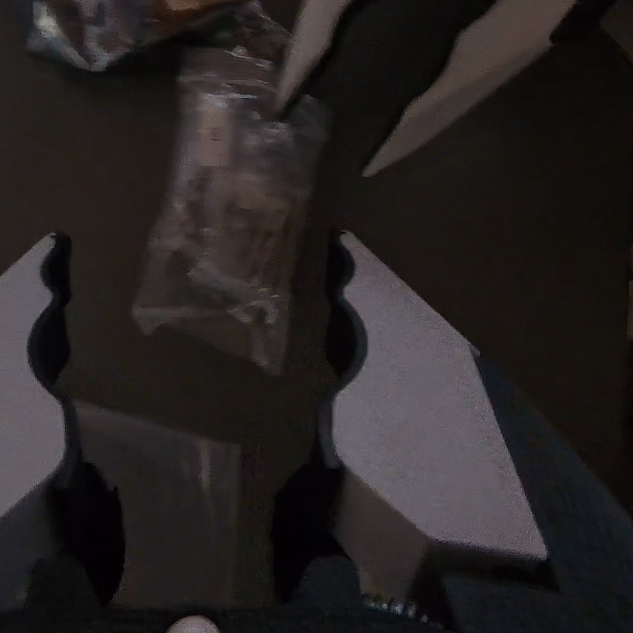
Of point (36, 148) and point (526, 367), the lower depth value goes to point (36, 148).
Of point (59, 168) and point (609, 156), the lower depth value goes to point (59, 168).
Of point (9, 134) and point (37, 391), the lower depth value goes to point (37, 391).
Point (179, 229) appears at a camera distance of 18.5 cm.
The Euclidean distance from point (526, 367) to point (36, 148) measures 21.7 cm.
